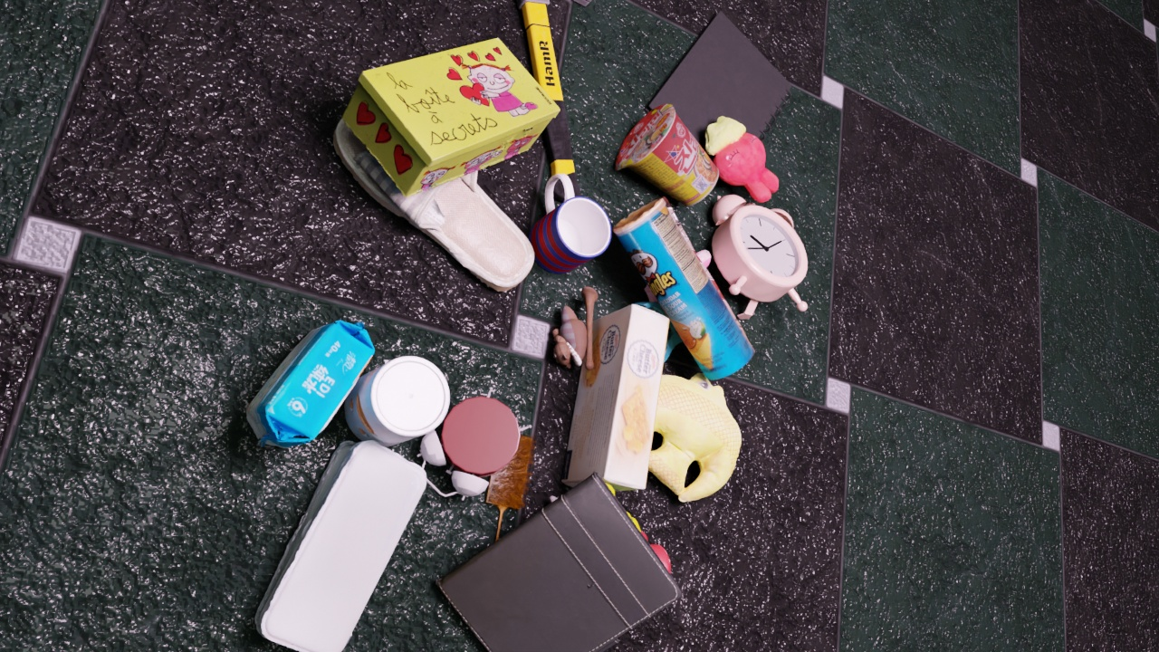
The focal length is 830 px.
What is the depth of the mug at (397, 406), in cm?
84.8
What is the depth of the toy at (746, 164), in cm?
115.9
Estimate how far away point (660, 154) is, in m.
1.052
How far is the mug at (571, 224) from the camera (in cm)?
100.7
